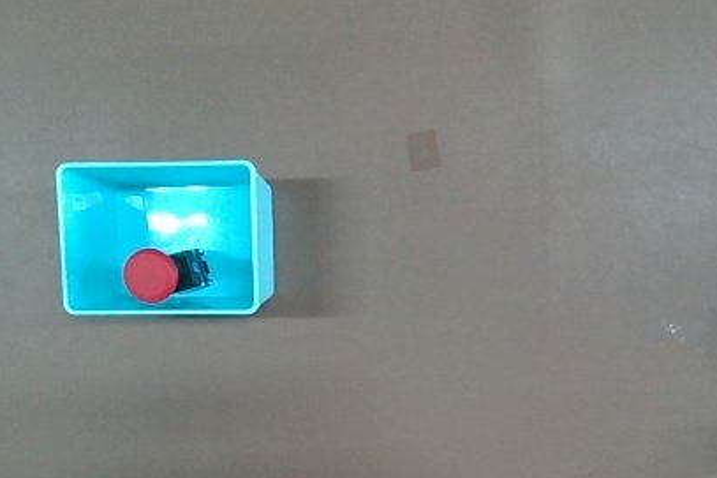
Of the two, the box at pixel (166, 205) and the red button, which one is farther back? The box
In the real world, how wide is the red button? Approximately 3.7 cm
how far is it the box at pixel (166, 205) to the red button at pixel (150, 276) Approximately 10.4 cm
